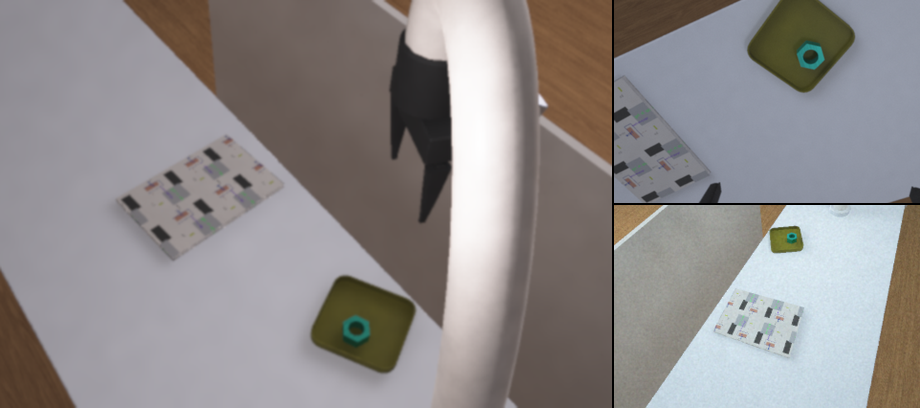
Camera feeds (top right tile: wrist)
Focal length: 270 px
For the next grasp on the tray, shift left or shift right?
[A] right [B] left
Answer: B
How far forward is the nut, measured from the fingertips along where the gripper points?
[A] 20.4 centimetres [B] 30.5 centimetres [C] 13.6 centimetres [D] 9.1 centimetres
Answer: B
